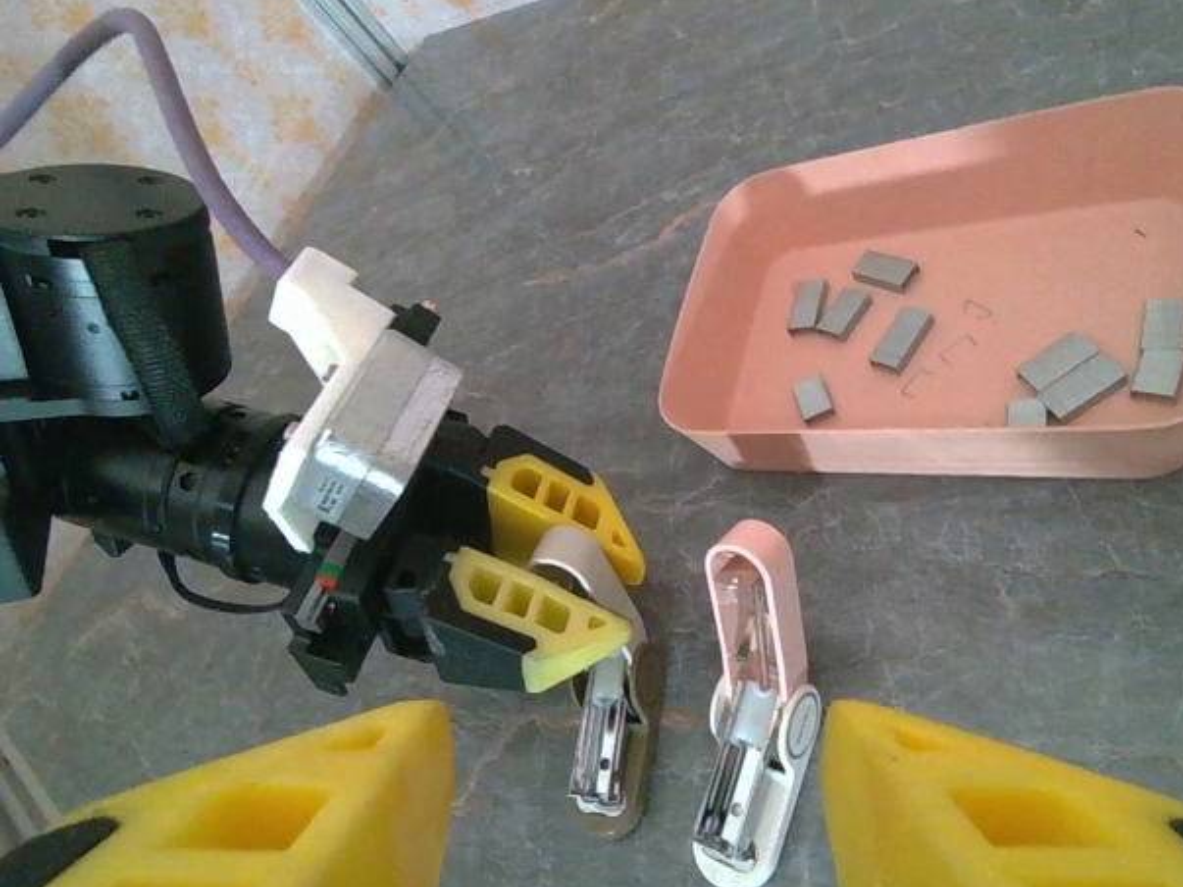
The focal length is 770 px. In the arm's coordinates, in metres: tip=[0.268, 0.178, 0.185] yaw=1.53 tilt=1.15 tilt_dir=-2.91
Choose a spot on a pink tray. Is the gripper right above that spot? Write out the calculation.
Pink tray: at (1044, 220)
Spot straight below the gripper: (947, 880)
Error right in the picture ≈ 0.089 m
Error up in the picture ≈ 0.221 m
Picture right, in the arm's axes = (cos(yaw), sin(yaw)) = (cos(1.53), sin(1.53)) = (0.041, 0.999)
Picture up, in the arm's axes = (-sin(yaw), cos(yaw)) = (-0.999, 0.041)
Move = error right × picture right + error up × picture up = 0.089 × (0.041, 0.999) + 0.221 × (-0.999, 0.041) = (-0.217, 0.098) m
New position = tip + move = (0.268, 0.178) + (-0.217, 0.098) = (0.051, 0.276) m
Length of the move = √((-0.217)² + 0.098²) = 0.238 m
Lined up (within 0.02 m)? 0.238 ≥ 0.02, so no
